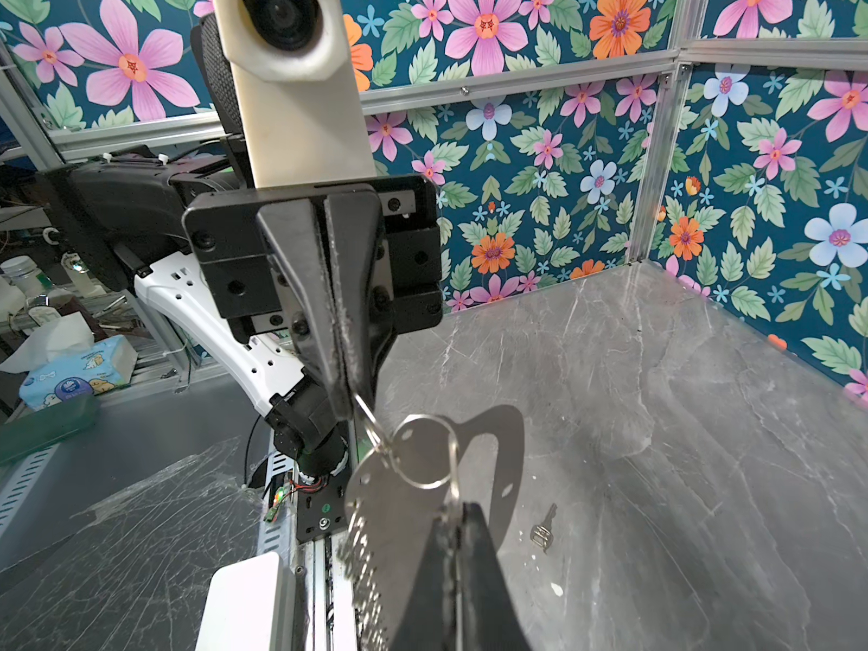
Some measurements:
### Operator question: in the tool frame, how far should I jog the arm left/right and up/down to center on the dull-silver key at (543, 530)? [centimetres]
10.4 centimetres right, then 32.1 centimetres down

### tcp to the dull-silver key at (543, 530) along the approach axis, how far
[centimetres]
about 21.6 centimetres

